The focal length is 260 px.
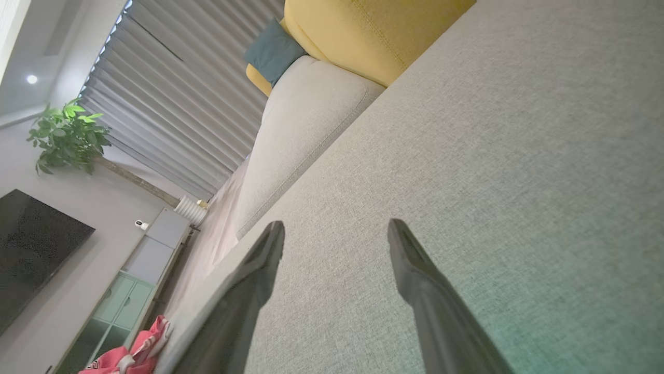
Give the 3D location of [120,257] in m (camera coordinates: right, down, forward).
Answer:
(-2.103, 0.492, 2.485)

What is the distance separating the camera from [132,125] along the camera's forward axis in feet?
11.003

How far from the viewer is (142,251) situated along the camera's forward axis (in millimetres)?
2409

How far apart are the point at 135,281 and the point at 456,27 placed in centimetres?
277.7

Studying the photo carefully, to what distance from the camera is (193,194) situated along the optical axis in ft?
13.081

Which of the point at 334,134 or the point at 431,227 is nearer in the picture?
the point at 431,227

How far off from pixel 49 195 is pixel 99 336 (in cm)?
157.1

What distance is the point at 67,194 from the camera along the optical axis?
249.4 centimetres

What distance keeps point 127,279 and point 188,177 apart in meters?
2.049

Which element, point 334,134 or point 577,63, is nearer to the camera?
point 577,63

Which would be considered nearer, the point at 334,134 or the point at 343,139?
the point at 343,139

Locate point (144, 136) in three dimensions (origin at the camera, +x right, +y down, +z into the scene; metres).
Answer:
(-2.575, -0.973, 3.445)

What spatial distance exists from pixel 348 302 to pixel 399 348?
1.98 inches

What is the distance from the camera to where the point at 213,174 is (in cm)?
388.5

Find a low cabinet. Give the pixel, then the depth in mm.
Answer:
(140, 270), 2274 mm

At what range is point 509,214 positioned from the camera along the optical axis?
13.9cm

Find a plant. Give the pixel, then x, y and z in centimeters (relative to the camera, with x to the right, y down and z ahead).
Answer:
[68,137], at (-284.0, -75.3, 262.4)

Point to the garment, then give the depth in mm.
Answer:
(129, 356), 410 mm

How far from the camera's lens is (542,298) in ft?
0.367

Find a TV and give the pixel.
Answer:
(31,249)

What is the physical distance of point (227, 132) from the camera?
361.1 cm
